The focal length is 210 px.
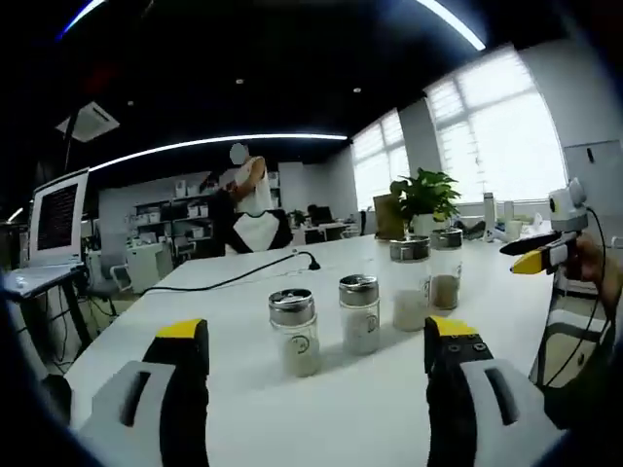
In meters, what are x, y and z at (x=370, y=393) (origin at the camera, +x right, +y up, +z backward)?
(0.047, -0.148, -0.139)

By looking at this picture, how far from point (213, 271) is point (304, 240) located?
97.01 inches

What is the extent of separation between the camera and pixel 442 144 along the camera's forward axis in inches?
90.43

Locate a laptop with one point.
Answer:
[58,214]

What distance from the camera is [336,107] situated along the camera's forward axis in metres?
3.21

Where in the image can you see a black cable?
(234, 280)

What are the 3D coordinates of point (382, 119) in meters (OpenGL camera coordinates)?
(1.233, 2.171, -3.410)

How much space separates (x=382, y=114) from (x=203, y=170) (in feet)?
14.86

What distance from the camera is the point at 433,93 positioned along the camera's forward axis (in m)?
2.13

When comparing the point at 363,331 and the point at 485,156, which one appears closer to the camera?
the point at 363,331

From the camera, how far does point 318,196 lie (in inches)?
229.25

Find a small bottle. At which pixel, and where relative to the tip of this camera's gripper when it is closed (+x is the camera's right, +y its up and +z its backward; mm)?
(294,333), offset (-19, -43, -46)

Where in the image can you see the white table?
[243,409]

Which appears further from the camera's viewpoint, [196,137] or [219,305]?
[196,137]

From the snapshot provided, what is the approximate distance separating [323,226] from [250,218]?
197.4 centimetres

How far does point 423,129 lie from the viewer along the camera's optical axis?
2.50 meters

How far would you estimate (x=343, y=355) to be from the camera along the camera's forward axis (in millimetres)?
208

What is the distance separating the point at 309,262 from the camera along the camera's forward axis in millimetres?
753

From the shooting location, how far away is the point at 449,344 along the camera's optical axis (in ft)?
0.24

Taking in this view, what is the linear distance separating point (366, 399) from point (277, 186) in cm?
547.2

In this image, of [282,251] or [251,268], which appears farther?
[282,251]
